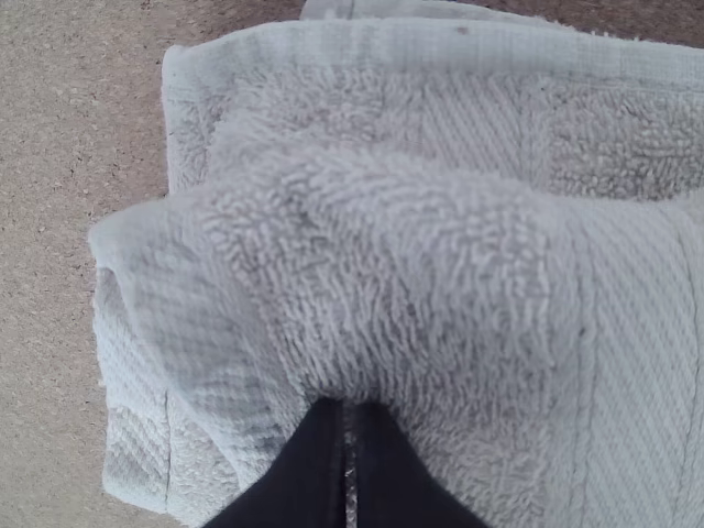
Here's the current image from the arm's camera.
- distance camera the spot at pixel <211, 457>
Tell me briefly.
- Depth: 4.6 inches.
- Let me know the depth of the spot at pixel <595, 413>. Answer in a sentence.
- It's 3.7 inches away.
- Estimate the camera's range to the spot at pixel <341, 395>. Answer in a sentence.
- The spot at pixel <341, 395> sits about 3.8 inches away.
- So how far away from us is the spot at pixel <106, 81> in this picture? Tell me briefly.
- Roughly 4.7 inches from the viewpoint.
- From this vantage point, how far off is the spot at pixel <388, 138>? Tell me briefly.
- Roughly 4.2 inches.
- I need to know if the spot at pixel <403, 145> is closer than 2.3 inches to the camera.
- No.
